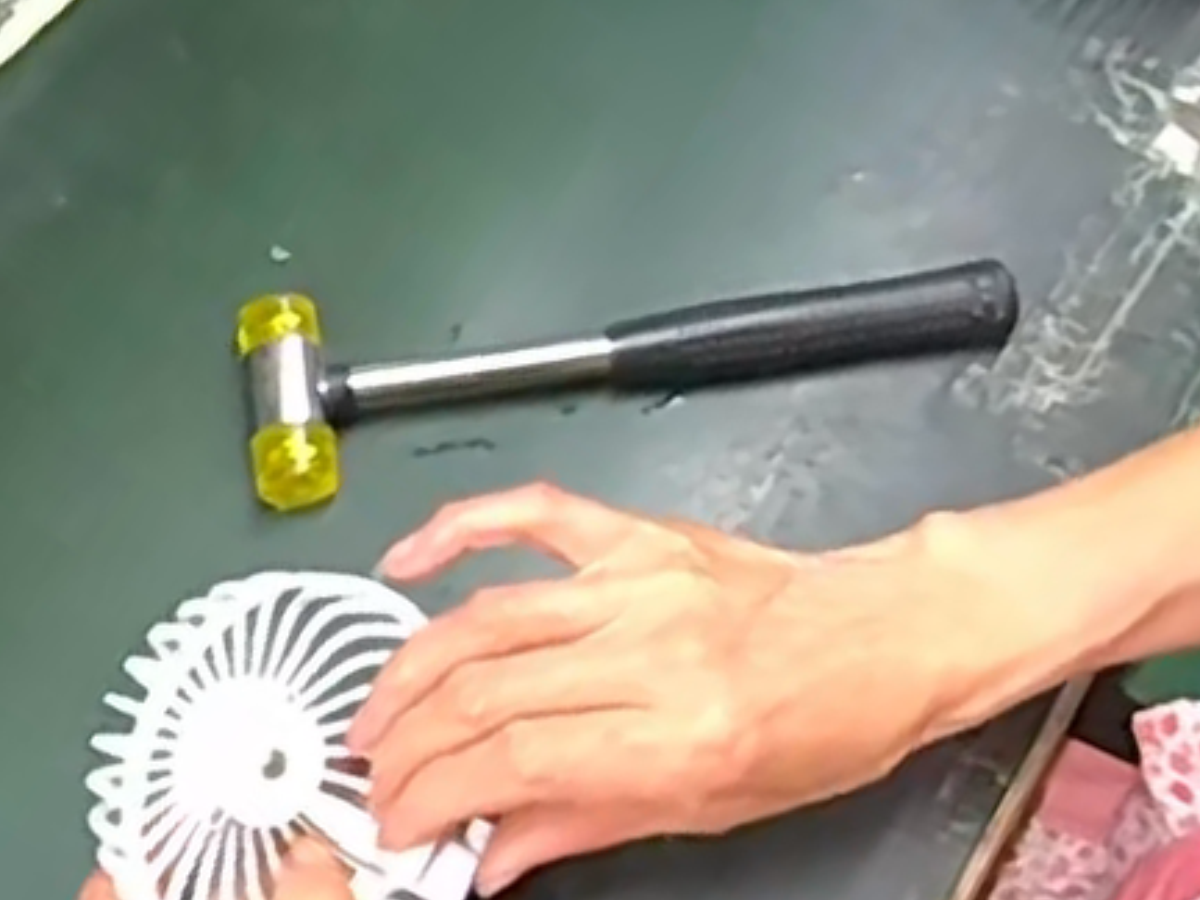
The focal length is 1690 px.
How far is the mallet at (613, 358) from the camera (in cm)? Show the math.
Edge pixels: (244, 378), (1006, 344)
Actual size: about 23.9 cm
Size in pixels = sqrt((1006 - 244)^2 + (378 - 344)^2) = 763 px
Distance = focal length * actual size / size in pixels = 1690 * 23.9 / 763 = 52.9 cm
